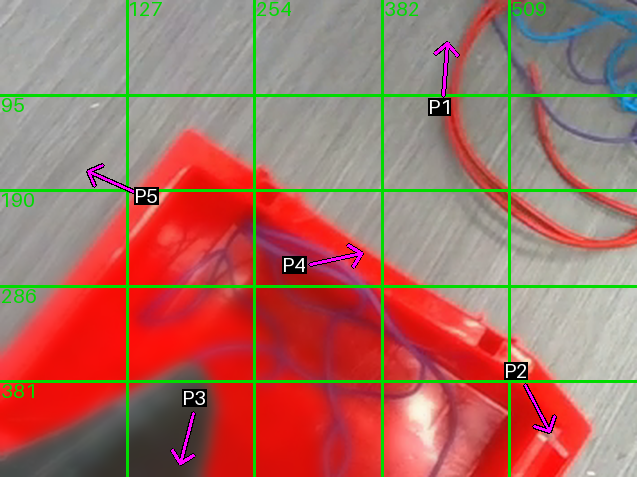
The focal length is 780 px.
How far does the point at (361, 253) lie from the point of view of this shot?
About 25.9 cm.

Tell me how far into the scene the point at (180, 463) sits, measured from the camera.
About 13.4 cm.

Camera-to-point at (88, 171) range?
About 35.3 cm.

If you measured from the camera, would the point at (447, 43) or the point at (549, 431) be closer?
The point at (549, 431).

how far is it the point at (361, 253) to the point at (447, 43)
About 14.2 cm.

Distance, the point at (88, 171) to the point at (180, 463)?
About 24.0 cm.

